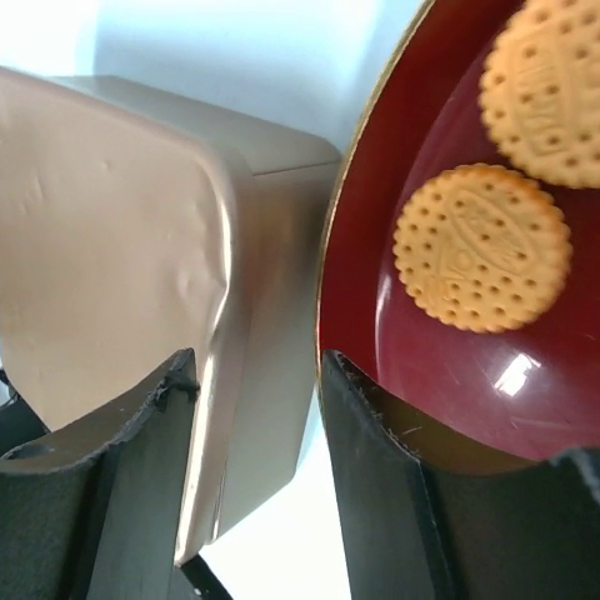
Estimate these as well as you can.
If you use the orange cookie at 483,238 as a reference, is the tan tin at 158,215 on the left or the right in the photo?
left
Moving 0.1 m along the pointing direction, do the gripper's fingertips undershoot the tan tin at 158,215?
no
